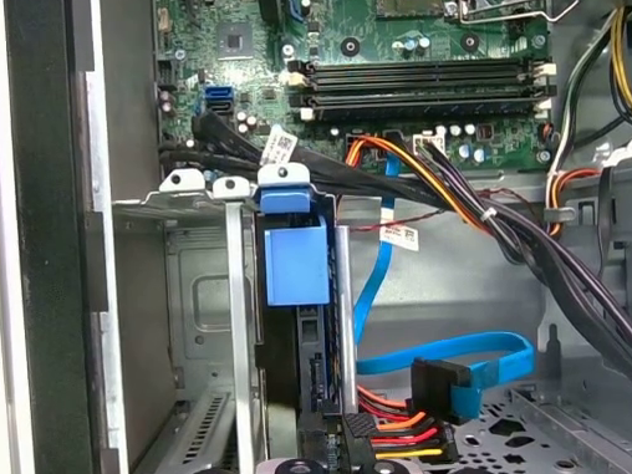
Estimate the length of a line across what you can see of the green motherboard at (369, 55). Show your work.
True size ≈ 24.3 cm
Endpoints: (157, 55), (546, 55)
Size in the image = 546 − 157 = 389 px
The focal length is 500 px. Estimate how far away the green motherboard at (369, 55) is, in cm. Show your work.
Depth = focal length × true size / size in the image = 500 × 24.3 / 389 = 31.2 cm
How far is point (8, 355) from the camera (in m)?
0.327
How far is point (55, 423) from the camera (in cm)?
15.2
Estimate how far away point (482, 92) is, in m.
0.300
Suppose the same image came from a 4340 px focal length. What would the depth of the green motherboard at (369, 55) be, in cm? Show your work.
Depth = focal length × true size / size in the image = 4340 × 24.3 / 389 = 271.1 cm
